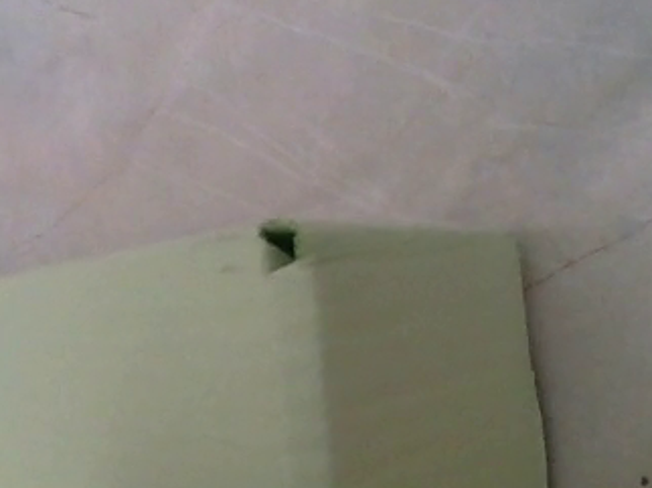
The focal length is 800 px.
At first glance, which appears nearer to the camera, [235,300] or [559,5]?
[235,300]

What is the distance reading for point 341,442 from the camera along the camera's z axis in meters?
0.076

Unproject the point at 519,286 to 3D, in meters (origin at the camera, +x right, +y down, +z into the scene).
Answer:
(0.024, 0.006, 0.104)

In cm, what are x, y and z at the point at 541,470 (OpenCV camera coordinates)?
(2.7, 2.9, 10.2)

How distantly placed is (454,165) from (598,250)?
0.023 metres

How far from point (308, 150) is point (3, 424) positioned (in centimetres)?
6.6

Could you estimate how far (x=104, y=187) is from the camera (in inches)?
6.72

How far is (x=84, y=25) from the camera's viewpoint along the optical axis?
17.4 centimetres

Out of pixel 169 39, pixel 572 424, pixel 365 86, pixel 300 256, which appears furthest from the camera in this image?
pixel 169 39

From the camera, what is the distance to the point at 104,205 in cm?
17.1

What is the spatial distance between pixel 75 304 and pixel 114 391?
1.4 centimetres

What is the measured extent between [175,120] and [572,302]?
8.5 centimetres

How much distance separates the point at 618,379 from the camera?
10.0cm

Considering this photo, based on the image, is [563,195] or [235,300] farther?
[563,195]

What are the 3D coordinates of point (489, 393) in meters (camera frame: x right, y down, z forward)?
(0.019, 0.018, 0.096)

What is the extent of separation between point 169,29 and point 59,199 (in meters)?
0.053

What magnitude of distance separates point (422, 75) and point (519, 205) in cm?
2.4

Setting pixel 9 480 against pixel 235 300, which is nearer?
pixel 235 300

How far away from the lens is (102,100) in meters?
0.170

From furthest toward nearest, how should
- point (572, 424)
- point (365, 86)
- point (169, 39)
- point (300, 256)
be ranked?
point (169, 39) → point (365, 86) → point (572, 424) → point (300, 256)

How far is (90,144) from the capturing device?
0.174 m

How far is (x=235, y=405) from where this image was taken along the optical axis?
0.083 metres

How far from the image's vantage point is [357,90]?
0.411 feet
